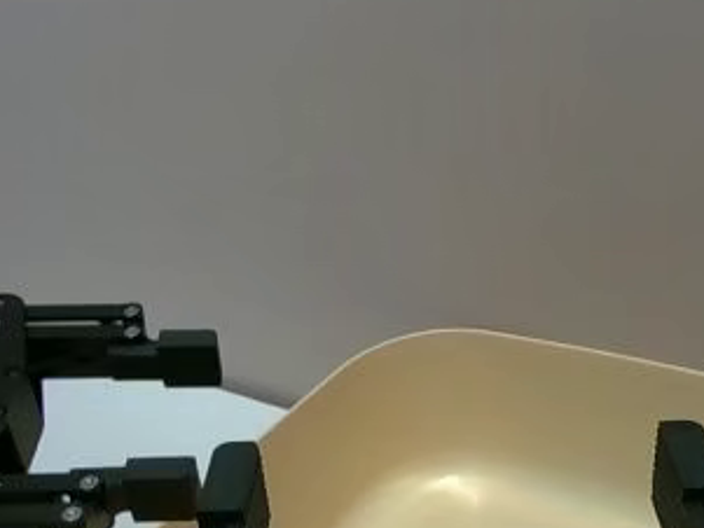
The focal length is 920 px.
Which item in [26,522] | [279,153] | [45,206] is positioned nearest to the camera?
[26,522]

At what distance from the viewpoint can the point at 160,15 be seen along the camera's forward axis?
17.92 inches

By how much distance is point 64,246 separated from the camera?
0.612 metres

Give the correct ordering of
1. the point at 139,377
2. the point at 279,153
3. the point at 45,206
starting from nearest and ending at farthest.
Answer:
the point at 139,377, the point at 279,153, the point at 45,206

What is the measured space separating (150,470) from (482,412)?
191 millimetres

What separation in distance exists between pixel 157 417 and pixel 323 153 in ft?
0.760

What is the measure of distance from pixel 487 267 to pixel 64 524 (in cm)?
21.6

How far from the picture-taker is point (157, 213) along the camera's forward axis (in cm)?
53.2

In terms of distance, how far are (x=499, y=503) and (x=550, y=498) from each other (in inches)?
1.03

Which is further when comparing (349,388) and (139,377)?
(349,388)

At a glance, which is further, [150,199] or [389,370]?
[150,199]

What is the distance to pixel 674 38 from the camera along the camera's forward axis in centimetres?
31.1

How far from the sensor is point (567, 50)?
0.337 meters

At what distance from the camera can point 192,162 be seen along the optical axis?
49.3 centimetres

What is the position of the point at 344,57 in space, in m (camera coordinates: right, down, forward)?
(-0.002, -0.090, 0.401)

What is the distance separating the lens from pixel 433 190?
405 mm

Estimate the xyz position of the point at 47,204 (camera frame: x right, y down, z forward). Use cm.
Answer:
(-19.0, -3.7, 59.8)

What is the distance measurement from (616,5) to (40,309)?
0.230 meters

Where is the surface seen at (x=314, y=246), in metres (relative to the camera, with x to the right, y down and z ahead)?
(-0.018, -0.009, 0.469)

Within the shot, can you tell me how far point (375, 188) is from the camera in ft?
1.399

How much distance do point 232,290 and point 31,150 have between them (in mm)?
162

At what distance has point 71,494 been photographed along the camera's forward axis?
267 mm

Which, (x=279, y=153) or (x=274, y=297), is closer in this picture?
(x=279, y=153)
